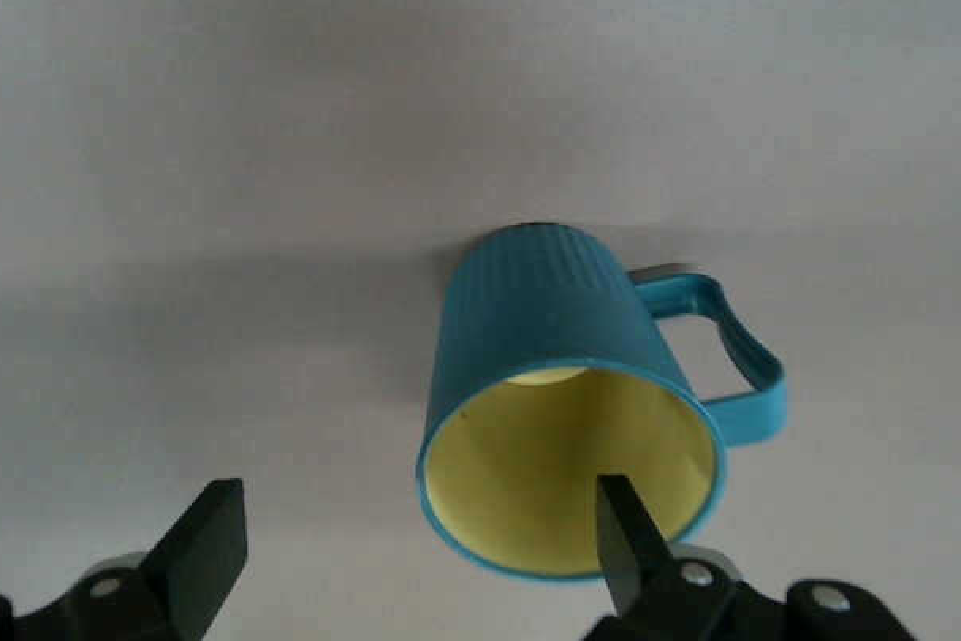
Q: how much further forward from the fingertips to the cup
a: 175 mm
b: 88 mm
c: 125 mm
A: b: 88 mm
Q: The cup, left of the hand or right of it?
a: left
b: right
A: b: right
